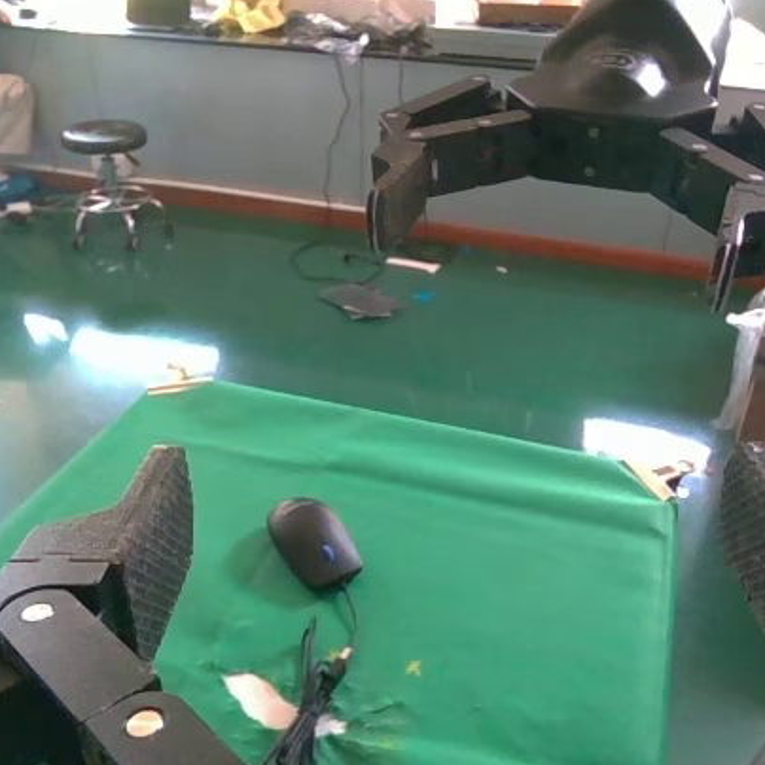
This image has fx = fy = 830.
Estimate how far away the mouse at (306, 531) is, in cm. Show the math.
Physical size ≈ 9.4 cm
Edge pixels: (285, 500), (343, 587)
Size in the image = √((343 − 285)² + (587 − 500)²) = 105 px
Distance from the camera = focal length × physical size / size in the image = 830 × 9.4 / 105 = 74.3 cm
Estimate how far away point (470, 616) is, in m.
0.676
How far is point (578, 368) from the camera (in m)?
2.588
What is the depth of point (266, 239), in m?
3.414
